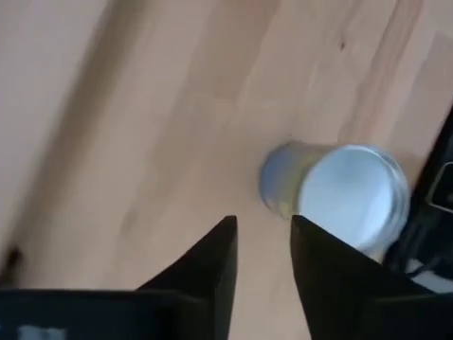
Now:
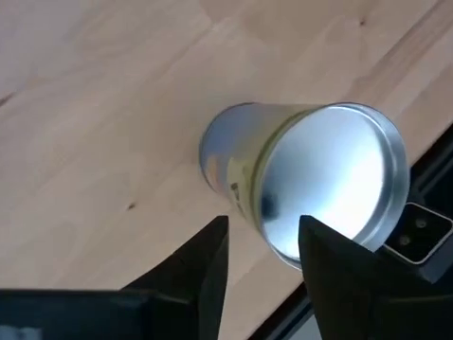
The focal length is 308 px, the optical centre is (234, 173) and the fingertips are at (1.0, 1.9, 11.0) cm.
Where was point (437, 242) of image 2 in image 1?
out of view
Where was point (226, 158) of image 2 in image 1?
[277, 199]
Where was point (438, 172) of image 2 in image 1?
out of view
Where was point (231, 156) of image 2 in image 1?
[279, 195]
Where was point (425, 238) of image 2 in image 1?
out of view
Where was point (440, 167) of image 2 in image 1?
out of view
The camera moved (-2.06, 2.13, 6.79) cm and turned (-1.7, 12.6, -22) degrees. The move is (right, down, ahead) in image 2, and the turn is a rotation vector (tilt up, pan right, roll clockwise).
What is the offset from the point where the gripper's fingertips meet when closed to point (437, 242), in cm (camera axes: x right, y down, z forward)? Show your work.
Match in image 1: out of view, so can't triangulate
Estimated depth ≈ 21.2 cm
Right of the camera ≈ 14.2 cm
Down from the camera ≈ 4.8 cm
From the fingertips = (right, down, depth) - fingertips = (14.2, 4.8, 21.2) - (1.0, 1.9, 11.0) = (13.2, 2.9, 10.2) cm
Between the fingers? no
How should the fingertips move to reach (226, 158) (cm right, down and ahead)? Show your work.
Match in image 1: (277, 199)
Lens distortion: small
Corrected for the turn = (277, 199) rotated by (1.7, -12.6, 22) degrees = (199, 191)
Shift in y = 191 - 158 = 33 px
Pixels from centre = 191 - 173 = 18 px
Depth = (focal length · move down - pixels from centre · move ahead) / shift = (308 · 2.13 - 18 · 6.79) / 33 = (656.04 - 122.22) / 33 = 533.82 / 33 = 16.2 cm
Right of the camera = (x - centre x) · depth / focal length = (226 - 234) · 16.2 / 308 = -0.4 cm
Down from the camera = (y - centre y) · depth / focal length = (158 - 173) · 16.2 / 308 = -0.8 cm
From the fingertips = (right, down, depth) - fingertips = (-0.4, -0.8, 16.2) - (1.0, 1.9, 11.0) = (-1.4, -2.7, 5.2) cm
Between the fingers? no
